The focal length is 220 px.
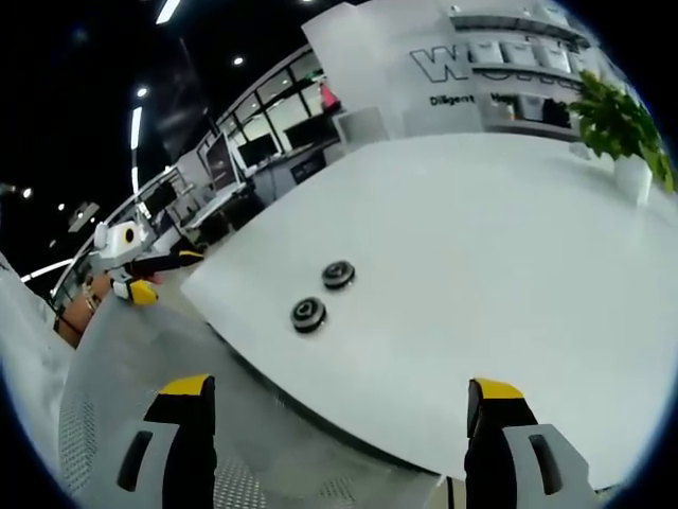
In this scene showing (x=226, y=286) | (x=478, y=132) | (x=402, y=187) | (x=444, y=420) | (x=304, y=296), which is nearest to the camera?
(x=444, y=420)

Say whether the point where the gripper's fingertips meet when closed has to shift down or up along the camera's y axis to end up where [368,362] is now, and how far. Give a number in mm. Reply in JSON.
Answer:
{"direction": "down", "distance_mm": 24}

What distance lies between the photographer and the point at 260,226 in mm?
619

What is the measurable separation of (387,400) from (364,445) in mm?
45

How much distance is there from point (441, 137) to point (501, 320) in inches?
38.96

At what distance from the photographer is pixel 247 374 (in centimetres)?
23.5

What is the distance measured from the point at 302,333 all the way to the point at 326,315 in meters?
0.04

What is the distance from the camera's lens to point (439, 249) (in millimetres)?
278

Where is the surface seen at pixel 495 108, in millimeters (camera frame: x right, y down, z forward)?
(1506, -1589, 1365)

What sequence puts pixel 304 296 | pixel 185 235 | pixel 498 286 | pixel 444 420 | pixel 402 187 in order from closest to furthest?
1. pixel 444 420
2. pixel 498 286
3. pixel 304 296
4. pixel 402 187
5. pixel 185 235

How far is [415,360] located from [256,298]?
0.852 ft

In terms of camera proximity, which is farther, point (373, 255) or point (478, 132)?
point (478, 132)

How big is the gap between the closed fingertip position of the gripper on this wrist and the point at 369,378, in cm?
7.1

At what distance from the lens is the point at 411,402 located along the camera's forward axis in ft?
0.50

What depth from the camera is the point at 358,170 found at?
72.4cm

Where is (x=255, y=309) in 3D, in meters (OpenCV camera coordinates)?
(-0.130, 0.058, 0.320)

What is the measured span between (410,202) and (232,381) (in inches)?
16.50

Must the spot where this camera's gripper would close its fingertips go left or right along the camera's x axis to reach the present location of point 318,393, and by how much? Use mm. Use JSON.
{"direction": "left", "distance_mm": 26}

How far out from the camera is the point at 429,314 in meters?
0.21

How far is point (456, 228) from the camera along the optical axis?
11.80 inches

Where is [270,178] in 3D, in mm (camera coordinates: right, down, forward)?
(-789, -1021, 2256)

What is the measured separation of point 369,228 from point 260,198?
2548 millimetres

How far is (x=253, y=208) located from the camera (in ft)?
8.88

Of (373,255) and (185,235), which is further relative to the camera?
(185,235)

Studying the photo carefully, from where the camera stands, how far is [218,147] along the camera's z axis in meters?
0.72

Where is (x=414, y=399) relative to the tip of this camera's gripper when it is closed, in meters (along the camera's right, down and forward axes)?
(0.055, 0.042, 0.028)

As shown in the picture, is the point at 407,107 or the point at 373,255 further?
the point at 407,107
